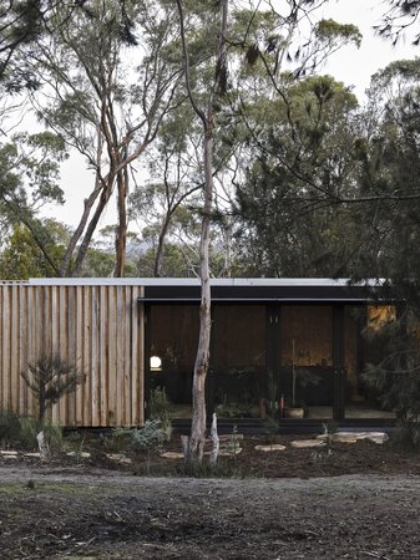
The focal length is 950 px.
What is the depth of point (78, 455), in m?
10.730
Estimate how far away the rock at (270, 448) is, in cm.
1171.1
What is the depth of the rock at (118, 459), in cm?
1096.1
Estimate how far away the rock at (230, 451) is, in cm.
1125.0
